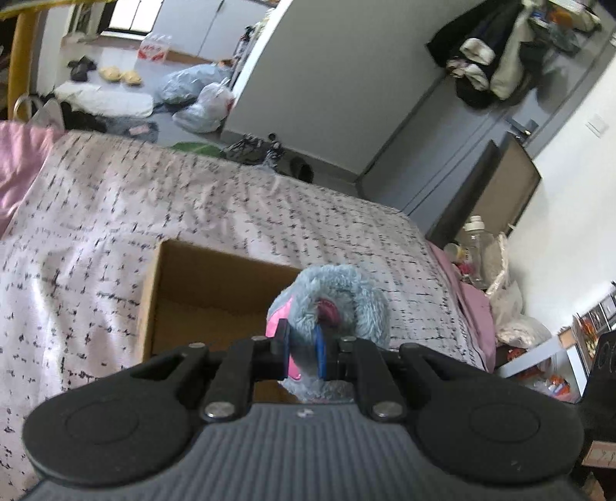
### Is it the case that the patterned bedspread at pixel column 270, row 215 lies farther from the camera than the pink sheet at pixel column 472, row 308?
Nope

### the bottle at pixel column 476, row 239 or the fluffy grey-blue plush toy at pixel column 338, row 292 nearer to camera
The fluffy grey-blue plush toy

### From the viewpoint of this shot, is the open cardboard box at pixel column 200, row 278 under 14 centimeters away?
Nope

### depth from camera for the surface at column 85, row 337
22.5 centimeters

### Which object, the surface at column 428, row 35 or the surface at column 68, row 229, has more distance to the camera?
The surface at column 428, row 35

